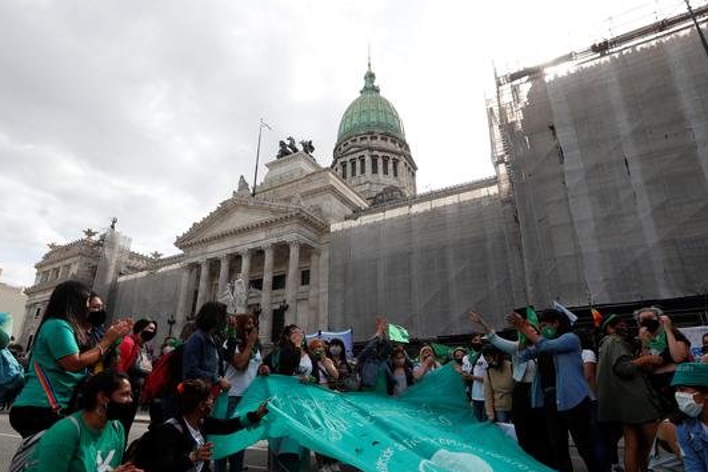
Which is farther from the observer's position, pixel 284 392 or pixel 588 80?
pixel 588 80

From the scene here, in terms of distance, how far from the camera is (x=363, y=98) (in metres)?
67.2

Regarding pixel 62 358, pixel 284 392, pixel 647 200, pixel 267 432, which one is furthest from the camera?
pixel 647 200

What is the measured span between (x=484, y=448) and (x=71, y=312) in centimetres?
424

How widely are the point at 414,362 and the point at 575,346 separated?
847 centimetres

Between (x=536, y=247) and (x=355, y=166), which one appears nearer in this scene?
(x=536, y=247)

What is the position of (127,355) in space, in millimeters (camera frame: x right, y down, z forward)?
(-2599, 1370, 4794)

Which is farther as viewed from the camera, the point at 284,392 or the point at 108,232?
the point at 108,232

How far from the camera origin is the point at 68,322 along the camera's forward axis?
3.45 m

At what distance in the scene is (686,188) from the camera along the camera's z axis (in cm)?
1677

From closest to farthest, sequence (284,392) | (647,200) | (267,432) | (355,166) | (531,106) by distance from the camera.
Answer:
1. (267,432)
2. (284,392)
3. (647,200)
4. (531,106)
5. (355,166)

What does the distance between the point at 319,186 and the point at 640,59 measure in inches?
1000

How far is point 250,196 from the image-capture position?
37.6 metres

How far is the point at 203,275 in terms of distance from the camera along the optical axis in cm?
3578

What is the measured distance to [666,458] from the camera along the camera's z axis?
3515 mm

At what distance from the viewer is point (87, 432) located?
2618 mm

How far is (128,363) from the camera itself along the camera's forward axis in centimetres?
488

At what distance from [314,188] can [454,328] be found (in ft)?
65.1

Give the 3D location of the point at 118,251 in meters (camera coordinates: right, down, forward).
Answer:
(-26.20, 1.73, 46.96)

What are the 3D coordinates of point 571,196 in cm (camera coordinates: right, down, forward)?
(955, -172, 1864)

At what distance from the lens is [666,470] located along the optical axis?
11.4 ft

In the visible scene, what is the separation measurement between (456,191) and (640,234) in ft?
41.6

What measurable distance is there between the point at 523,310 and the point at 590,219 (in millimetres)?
14490
